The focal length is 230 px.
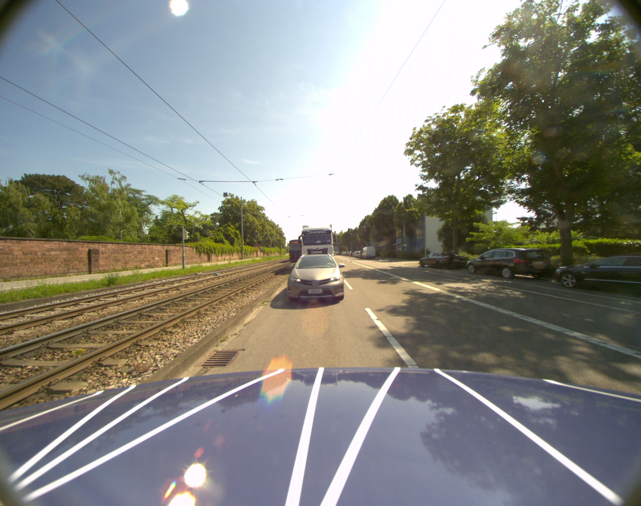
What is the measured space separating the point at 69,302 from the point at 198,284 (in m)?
4.45

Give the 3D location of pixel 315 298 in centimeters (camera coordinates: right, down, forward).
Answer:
(-17, 116, 614)

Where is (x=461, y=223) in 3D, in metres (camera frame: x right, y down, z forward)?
(16.24, -3.67, 26.17)

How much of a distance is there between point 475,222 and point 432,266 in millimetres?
7551

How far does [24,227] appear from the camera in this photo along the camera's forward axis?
31039 millimetres

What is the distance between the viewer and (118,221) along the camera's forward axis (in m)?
31.6

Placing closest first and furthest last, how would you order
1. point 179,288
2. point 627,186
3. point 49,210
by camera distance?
1. point 179,288
2. point 627,186
3. point 49,210

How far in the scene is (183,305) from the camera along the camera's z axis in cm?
746

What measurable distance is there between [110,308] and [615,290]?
16.0 metres

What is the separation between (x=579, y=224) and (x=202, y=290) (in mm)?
42056

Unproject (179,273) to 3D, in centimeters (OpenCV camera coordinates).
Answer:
(-895, 113, 1422)

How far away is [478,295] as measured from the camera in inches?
309

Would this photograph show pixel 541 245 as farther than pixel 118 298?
Yes

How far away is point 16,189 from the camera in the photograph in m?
32.5

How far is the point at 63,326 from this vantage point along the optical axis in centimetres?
533

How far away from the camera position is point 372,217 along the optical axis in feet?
194

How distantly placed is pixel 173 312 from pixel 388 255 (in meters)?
44.2

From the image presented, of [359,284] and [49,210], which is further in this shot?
[49,210]

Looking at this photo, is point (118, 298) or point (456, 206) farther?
point (456, 206)

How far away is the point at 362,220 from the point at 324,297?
222ft

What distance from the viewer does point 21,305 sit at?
657cm

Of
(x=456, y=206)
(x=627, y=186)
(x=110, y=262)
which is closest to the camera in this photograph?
(x=110, y=262)

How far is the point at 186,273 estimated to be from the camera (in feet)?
47.4
